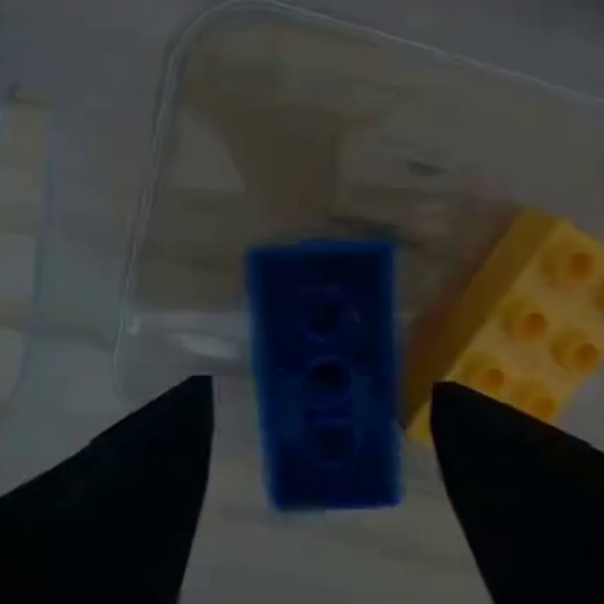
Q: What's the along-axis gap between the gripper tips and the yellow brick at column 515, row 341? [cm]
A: Still 2.4 centimeters.
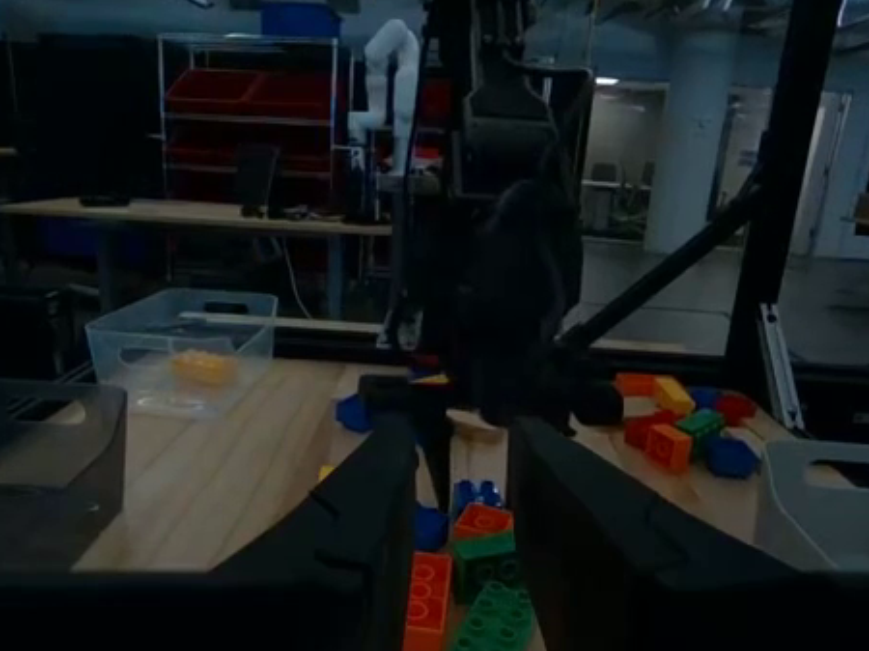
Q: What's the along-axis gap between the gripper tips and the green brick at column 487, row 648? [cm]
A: Still 14.3 centimeters.
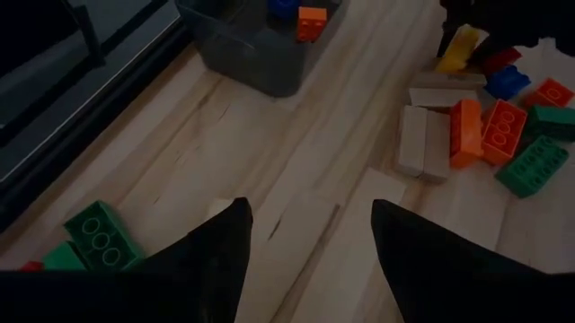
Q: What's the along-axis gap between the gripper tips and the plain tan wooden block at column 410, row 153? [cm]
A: Still 17.7 centimeters.
